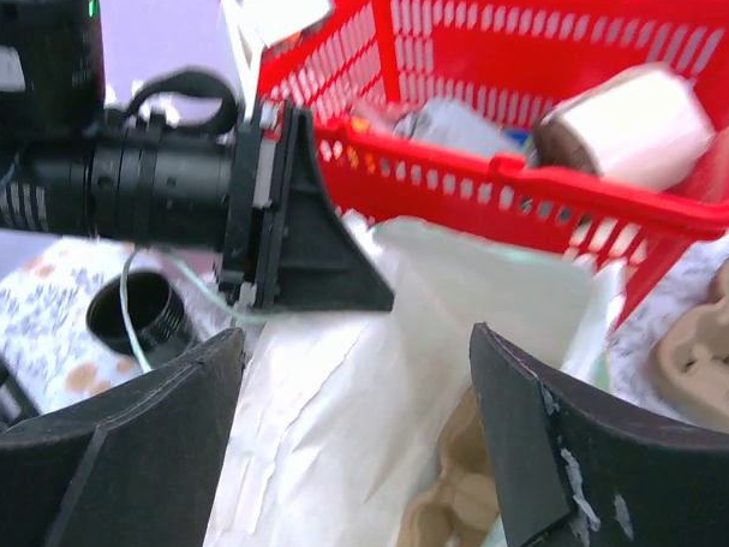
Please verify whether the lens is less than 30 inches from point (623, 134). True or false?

True

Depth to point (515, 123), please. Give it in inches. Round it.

25 inches

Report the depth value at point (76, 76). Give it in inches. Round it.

6 inches

